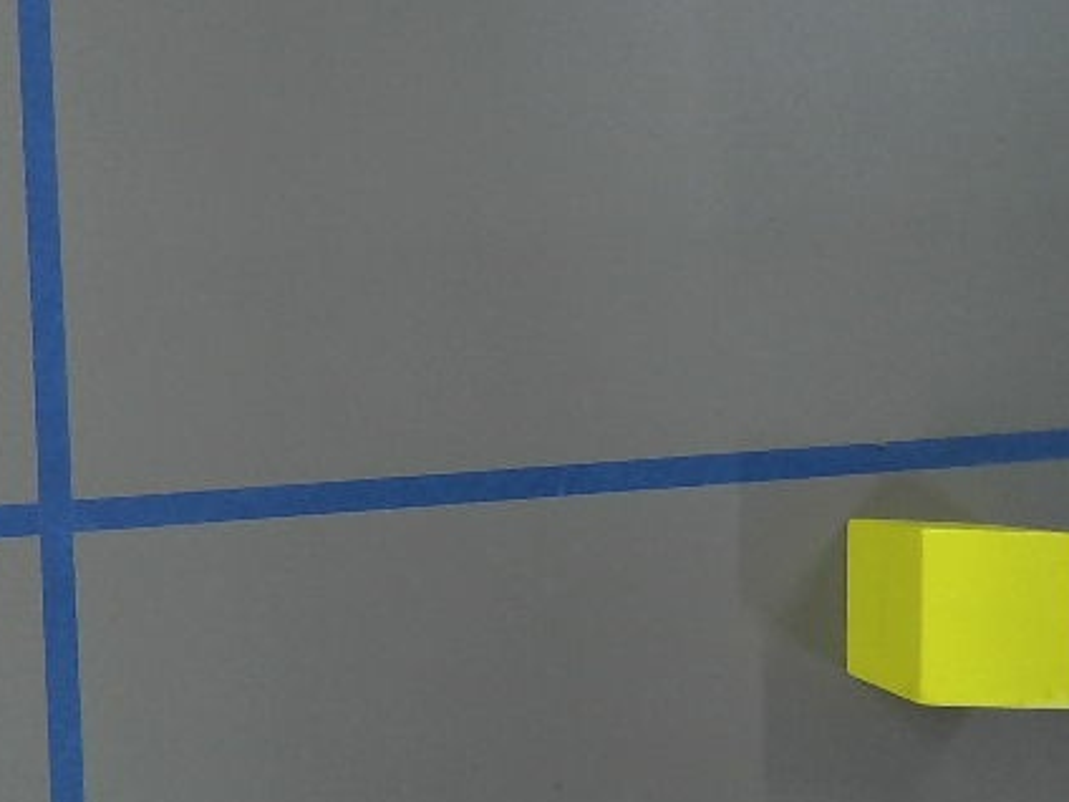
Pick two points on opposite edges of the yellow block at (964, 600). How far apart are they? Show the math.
Physical size ≈ 5.1 cm
Endpoints: (964, 525), (964, 704)
Size in pixels = 704 − 525 = 179 px
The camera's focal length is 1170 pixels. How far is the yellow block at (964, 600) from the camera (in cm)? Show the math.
Distance = focal length × physical size ÷ size in pixels = 1170 × 5.1 ÷ 179 = 33.3 cm
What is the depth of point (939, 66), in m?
0.402
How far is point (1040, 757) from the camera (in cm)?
38.7
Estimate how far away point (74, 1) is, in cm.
37.8
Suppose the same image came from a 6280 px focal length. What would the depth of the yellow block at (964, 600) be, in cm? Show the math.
Distance = focal length × physical size ÷ size in pixels = 6280 × 5.1 ÷ 179 = 178.9 cm
